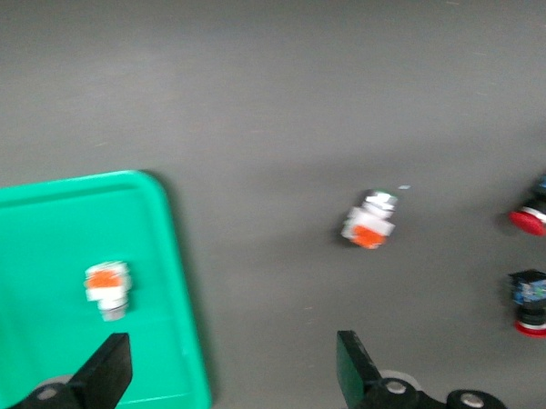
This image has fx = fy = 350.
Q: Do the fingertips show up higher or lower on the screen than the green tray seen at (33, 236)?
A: lower
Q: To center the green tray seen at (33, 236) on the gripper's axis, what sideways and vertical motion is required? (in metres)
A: left by 0.249 m, up by 0.024 m
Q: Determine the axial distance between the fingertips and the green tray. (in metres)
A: approximately 0.241 m
